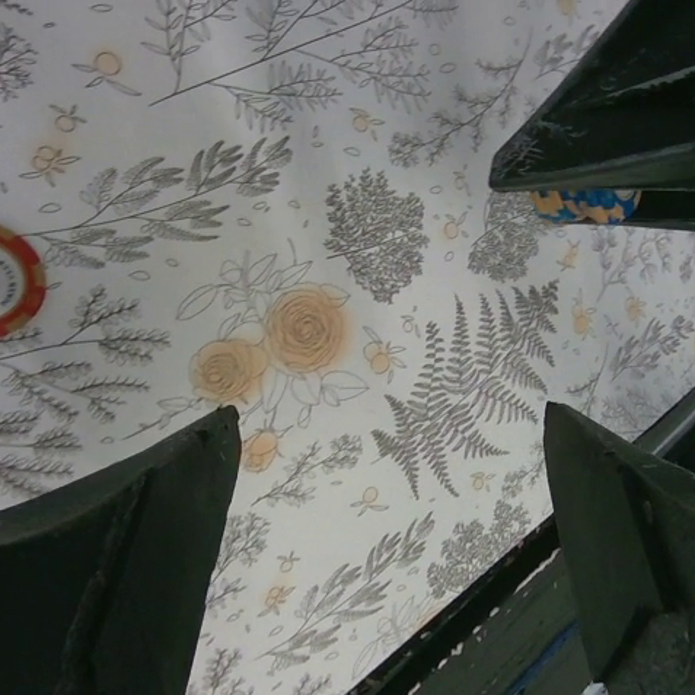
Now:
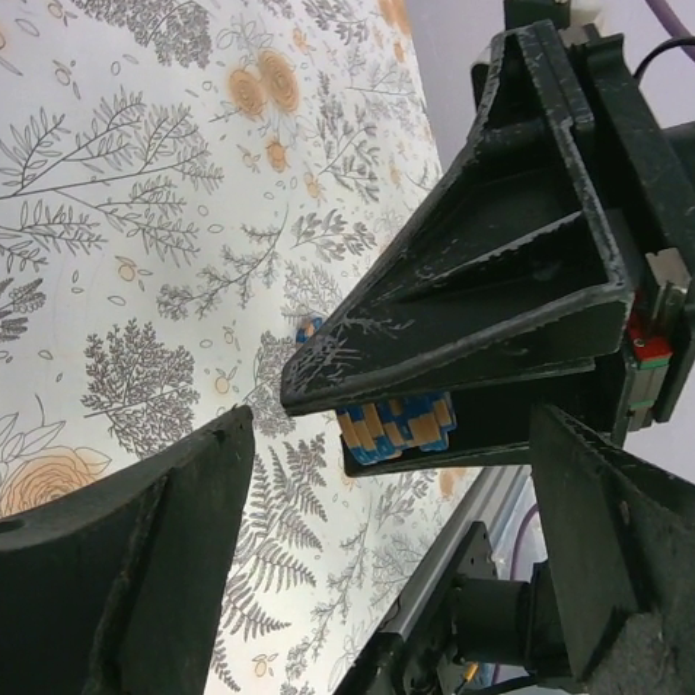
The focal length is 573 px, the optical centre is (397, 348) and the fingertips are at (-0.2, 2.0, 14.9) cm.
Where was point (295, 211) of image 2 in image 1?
[539, 36]
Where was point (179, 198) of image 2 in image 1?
[411, 40]
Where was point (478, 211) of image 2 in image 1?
[670, 20]
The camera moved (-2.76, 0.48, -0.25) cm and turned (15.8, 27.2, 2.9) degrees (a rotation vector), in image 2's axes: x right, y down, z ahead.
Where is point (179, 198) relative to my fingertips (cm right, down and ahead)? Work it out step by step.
Match in image 1: (411, 40)
Lens distortion: small
With the camera's turn undone = (411, 40) rotated by (-15.8, -27.2, -2.9) degrees = (120, 209)
Disparity in x = 120 - 179 = -59 px
Pixels from centre = 120 - 397 = -277 px
Depth = (focal length × move right - pixels from centre × move ahead) / disparity = (573 × (-2.76) - (-277) × (-0.25)) / (-59) = (-1581.48 - 69.25) / (-59) = -1650.73 / (-59) = 28.0 cm
Right of the camera = (x - centre x) × depth / focal length = (179 - 397) × 28.0 / 573 = -10.7 cm
Down from the camera = (y - centre y) × depth / focal length = (198 - 348) × 28.0 / 573 = -7.3 cm
Offset = (right, down, depth) - fingertips = (-10.7, -7.3, 28.0) - (-0.2, 2.0, 14.9) = (-10.5, -9.3, 13.1) cm
Would the fingertips close on that exact spot? no
